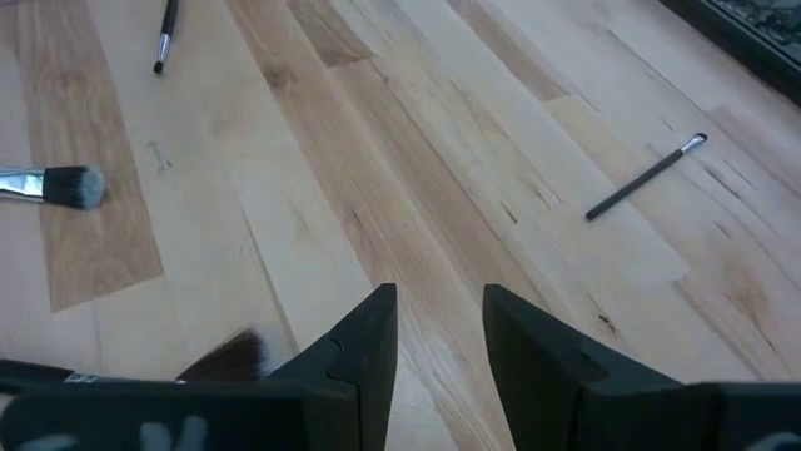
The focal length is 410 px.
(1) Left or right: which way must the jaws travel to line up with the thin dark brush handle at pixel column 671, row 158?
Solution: Right
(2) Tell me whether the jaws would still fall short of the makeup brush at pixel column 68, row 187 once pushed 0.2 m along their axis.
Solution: No
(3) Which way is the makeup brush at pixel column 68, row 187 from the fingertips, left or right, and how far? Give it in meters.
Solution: Left: 0.174 m
